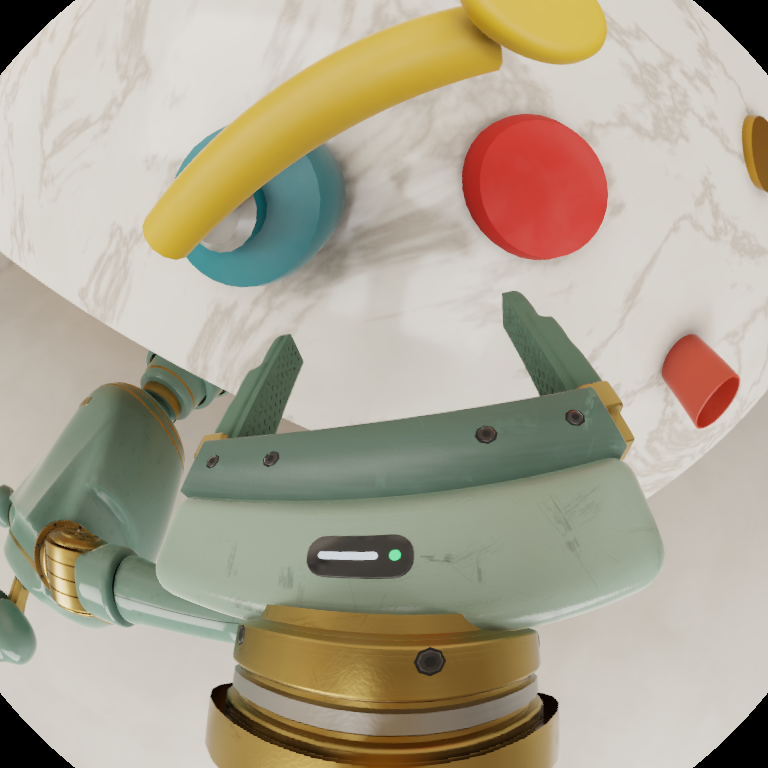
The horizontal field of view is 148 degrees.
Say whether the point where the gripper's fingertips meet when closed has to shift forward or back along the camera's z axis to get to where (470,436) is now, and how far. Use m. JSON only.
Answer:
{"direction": "back", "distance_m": 0.090}

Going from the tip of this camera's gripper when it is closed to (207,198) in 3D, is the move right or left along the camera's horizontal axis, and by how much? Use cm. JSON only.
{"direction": "left", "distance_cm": 5.7}

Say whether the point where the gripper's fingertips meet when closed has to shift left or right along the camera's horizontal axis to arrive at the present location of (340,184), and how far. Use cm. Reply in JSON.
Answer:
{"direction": "left", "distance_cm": 3.1}

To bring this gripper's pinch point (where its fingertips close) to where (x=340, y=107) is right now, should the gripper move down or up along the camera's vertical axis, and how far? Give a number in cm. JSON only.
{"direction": "up", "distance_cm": 4.0}

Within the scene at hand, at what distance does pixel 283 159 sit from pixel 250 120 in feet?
0.051

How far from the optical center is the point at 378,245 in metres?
0.181

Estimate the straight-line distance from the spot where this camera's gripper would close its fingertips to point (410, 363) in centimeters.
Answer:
9.4

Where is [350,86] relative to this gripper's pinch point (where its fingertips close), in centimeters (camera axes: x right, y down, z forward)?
(-1.4, -4.3, -10.4)

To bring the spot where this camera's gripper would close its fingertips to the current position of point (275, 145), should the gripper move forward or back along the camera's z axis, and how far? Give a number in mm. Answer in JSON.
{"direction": "back", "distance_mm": 93}

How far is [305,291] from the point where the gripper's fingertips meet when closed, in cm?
9.2

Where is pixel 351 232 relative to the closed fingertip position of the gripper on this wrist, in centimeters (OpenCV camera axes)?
(-2.7, -7.0, 2.6)

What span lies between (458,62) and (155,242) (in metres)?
0.104

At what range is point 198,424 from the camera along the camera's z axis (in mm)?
1272

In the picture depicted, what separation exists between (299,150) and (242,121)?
0.063ft

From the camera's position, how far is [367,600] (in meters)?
0.038

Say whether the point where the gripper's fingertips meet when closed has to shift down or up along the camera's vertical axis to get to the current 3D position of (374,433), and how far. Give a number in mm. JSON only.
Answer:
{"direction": "down", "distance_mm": 40}

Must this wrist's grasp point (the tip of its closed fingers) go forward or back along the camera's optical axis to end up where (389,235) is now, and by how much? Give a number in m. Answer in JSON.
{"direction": "forward", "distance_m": 0.026}

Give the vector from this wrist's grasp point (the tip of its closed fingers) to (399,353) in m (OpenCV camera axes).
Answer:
(0.006, 0.005, 0.086)

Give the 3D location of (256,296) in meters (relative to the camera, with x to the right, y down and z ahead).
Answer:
(-0.098, -0.067, 0.207)

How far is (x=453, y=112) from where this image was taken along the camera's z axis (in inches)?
4.73
